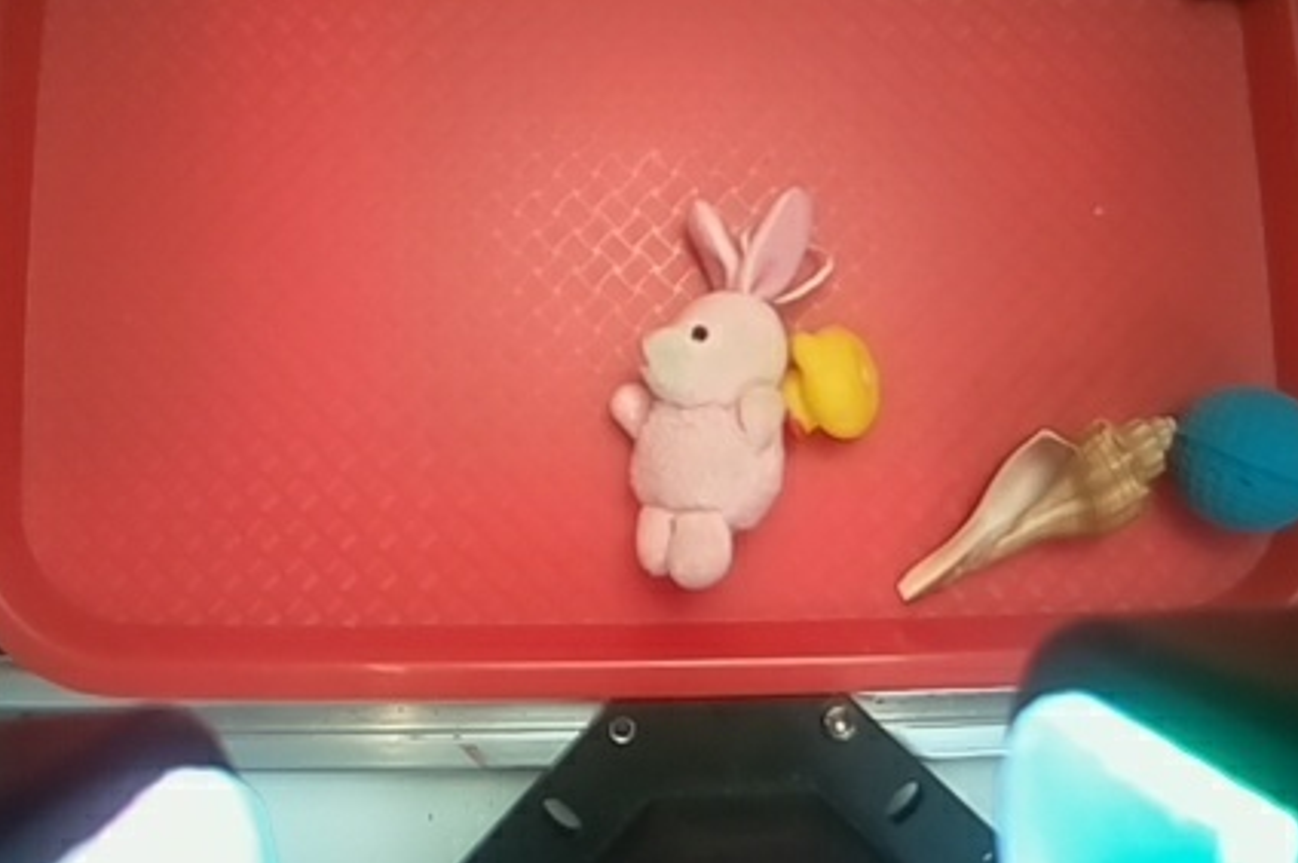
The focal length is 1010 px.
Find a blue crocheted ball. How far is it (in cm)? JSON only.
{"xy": [1250, 460], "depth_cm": 29.3}
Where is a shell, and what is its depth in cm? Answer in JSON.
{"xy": [1048, 497], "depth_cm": 30.4}
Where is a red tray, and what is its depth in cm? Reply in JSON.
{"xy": [335, 123], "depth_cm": 32.7}
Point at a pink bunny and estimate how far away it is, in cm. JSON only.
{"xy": [720, 408], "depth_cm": 30.1}
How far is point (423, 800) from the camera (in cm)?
31.8
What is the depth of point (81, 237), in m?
0.322
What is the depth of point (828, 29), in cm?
33.2
